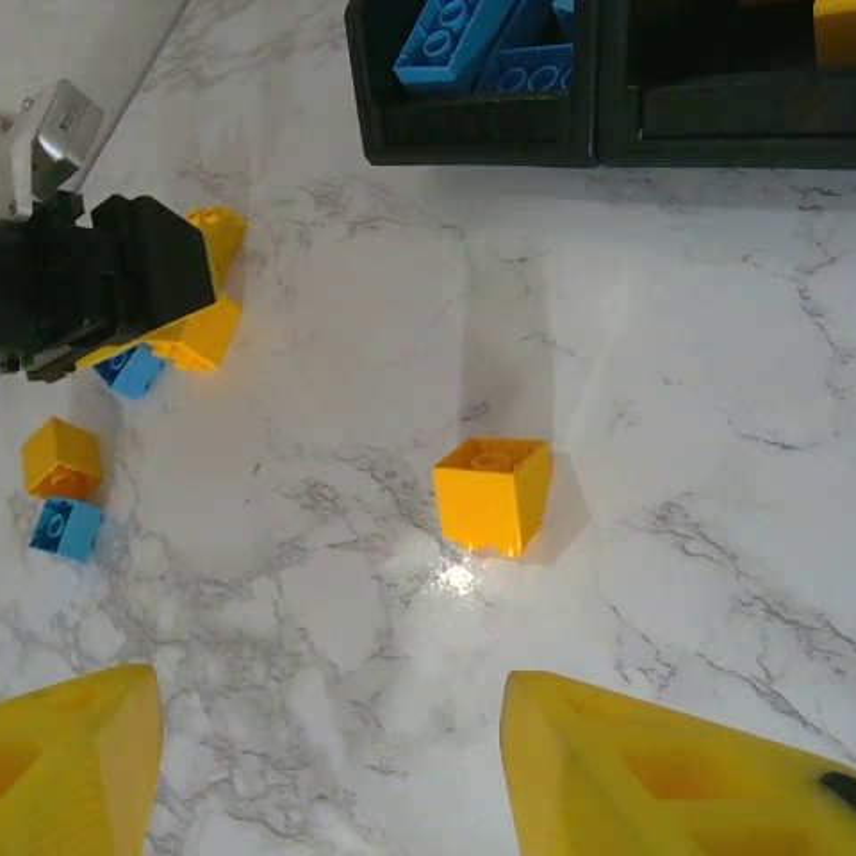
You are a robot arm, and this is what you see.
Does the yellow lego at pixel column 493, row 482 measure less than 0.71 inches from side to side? no
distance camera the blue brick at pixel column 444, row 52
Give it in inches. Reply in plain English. The blue brick at pixel column 444, row 52 sits about 12.2 inches away.
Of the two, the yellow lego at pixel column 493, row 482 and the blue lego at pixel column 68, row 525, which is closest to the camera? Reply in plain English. Going with the yellow lego.
